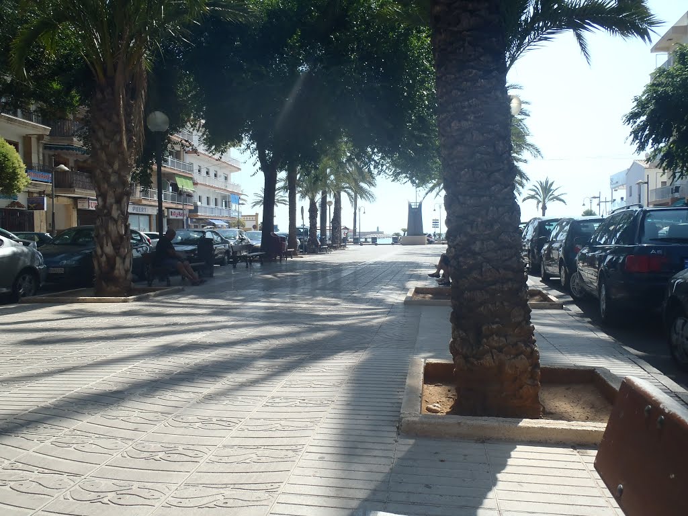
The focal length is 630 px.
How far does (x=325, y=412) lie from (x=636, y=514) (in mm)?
2686

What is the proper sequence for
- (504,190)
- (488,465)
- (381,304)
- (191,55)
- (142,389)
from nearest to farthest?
(488,465)
(504,190)
(142,389)
(381,304)
(191,55)

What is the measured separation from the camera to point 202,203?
212 feet

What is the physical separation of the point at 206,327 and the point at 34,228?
101 feet

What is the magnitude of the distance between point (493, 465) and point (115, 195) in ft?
32.5

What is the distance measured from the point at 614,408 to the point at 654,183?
235ft

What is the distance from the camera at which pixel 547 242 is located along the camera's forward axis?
1600 centimetres

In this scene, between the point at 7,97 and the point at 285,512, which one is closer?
the point at 285,512

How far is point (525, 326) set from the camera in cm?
416

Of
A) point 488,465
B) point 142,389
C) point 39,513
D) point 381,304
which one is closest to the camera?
point 39,513

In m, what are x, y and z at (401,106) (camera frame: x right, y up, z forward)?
(1.85, 4.88, 20.34)

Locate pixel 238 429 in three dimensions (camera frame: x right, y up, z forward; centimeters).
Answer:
(-68, -110, 407)

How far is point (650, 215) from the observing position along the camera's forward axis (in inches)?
336

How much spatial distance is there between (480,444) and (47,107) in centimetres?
2317

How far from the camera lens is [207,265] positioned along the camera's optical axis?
17.1 m

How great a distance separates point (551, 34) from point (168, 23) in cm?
818

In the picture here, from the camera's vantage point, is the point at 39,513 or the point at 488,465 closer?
the point at 39,513

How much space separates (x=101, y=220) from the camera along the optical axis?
1168cm

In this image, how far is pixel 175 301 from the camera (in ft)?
36.7

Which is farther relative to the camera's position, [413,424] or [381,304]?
[381,304]

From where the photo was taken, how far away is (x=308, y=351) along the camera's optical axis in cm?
665

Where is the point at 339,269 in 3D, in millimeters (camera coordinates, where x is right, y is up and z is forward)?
(-139, -374, 20125)

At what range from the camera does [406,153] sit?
21.8m
